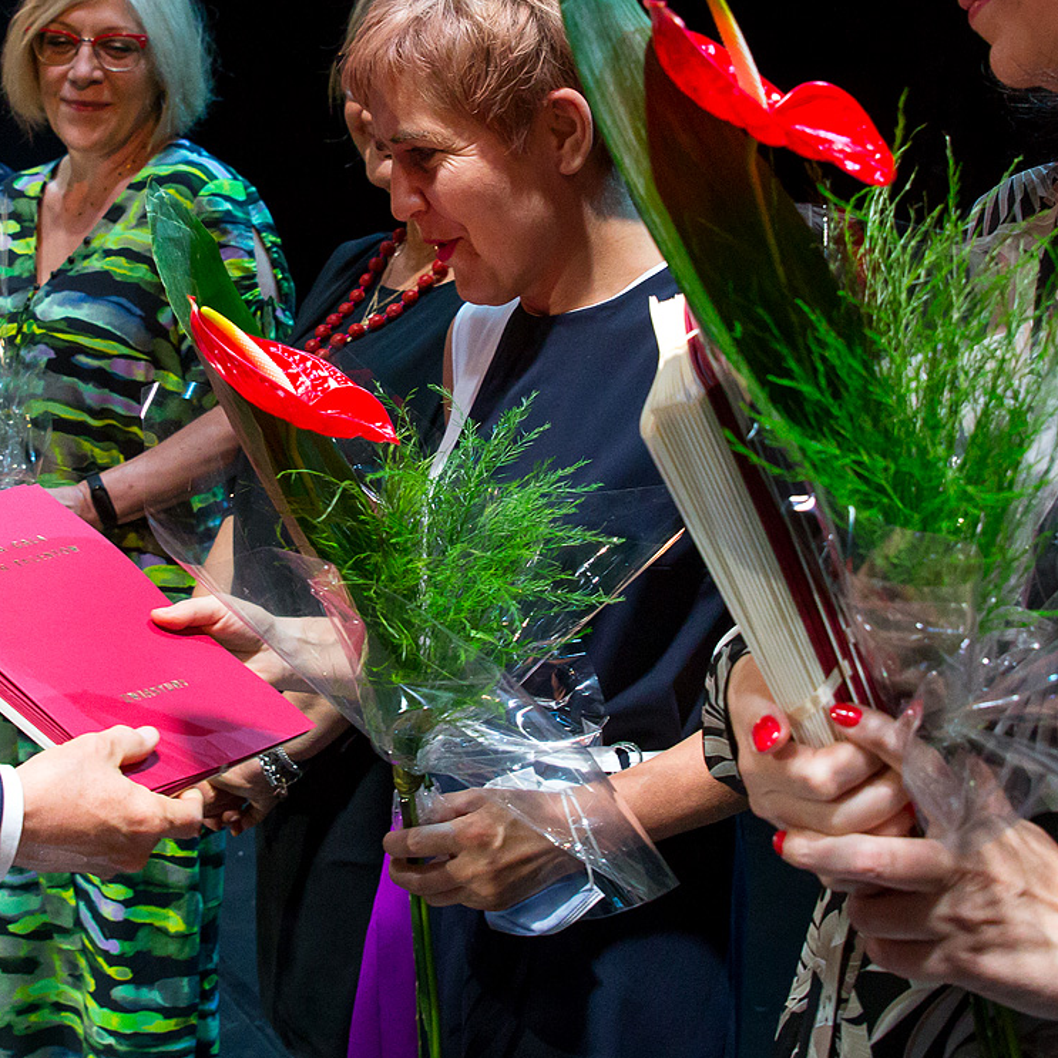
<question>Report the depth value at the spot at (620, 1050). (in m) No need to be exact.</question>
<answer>Around 1.13 metres.</answer>
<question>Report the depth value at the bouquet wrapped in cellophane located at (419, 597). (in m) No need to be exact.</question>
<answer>Around 1.01 metres.</answer>
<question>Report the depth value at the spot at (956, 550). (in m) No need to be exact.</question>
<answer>Around 0.73 metres.</answer>
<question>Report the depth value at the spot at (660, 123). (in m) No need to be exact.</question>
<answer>Around 0.76 metres.</answer>
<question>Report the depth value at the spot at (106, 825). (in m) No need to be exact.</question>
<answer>Around 1.09 metres.</answer>
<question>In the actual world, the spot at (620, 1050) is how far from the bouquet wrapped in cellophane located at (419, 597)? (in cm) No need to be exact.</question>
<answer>Around 33 centimetres.</answer>
